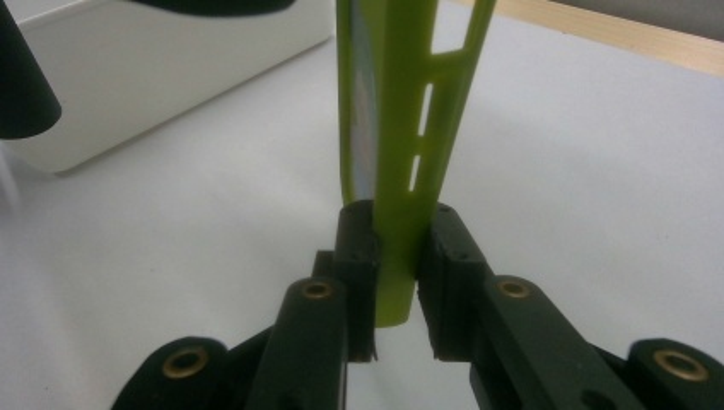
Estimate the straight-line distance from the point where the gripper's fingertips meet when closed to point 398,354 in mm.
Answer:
79

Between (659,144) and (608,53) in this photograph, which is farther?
(608,53)

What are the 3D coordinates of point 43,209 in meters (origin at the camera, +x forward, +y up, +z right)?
(0.246, -0.003, -0.212)

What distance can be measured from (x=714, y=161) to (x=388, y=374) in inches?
8.73

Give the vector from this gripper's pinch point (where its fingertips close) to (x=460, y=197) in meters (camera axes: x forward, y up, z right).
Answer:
(0.103, 0.011, 0.048)

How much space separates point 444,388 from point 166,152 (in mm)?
240

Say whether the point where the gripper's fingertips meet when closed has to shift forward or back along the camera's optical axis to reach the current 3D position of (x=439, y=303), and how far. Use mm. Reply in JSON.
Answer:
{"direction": "back", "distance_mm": 34}

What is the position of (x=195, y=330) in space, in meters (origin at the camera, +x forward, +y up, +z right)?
(0.181, -0.062, -0.081)

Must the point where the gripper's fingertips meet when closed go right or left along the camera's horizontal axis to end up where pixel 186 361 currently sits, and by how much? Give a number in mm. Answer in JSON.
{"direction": "left", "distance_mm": 37}

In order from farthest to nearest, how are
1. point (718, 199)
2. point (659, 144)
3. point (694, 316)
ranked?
point (659, 144)
point (718, 199)
point (694, 316)

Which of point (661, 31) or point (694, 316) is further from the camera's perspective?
point (661, 31)

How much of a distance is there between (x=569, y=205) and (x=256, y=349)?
0.19 metres

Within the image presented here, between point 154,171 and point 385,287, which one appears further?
point 154,171

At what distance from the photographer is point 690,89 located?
0.833 ft

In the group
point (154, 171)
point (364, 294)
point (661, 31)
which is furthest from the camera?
point (661, 31)

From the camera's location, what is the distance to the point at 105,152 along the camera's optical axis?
0.28 meters

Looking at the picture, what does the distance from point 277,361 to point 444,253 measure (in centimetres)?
4.0

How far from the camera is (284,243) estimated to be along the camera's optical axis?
0.21m

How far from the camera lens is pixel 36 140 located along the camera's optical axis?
240 mm

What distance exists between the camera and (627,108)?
24.9 centimetres

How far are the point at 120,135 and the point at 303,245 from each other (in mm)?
175

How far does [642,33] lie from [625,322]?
0.31m

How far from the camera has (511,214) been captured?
204mm

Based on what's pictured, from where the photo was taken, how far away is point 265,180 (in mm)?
241

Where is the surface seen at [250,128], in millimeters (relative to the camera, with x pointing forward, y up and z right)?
(278, 57, -83)

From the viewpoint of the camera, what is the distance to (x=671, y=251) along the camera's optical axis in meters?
0.18

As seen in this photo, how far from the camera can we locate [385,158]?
2.94 inches
